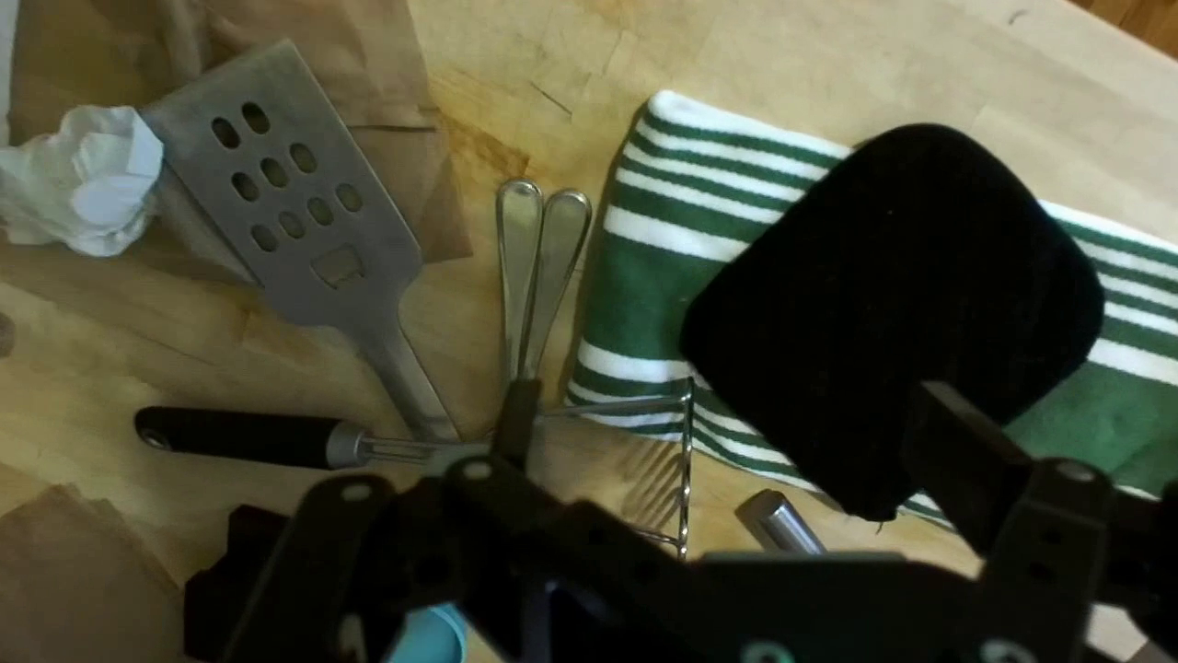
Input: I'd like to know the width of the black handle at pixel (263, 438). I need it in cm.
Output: 2.5 centimetres.
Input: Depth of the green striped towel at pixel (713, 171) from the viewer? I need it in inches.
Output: 11.9 inches.
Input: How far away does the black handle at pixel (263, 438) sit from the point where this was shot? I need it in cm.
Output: 36.1 centimetres.
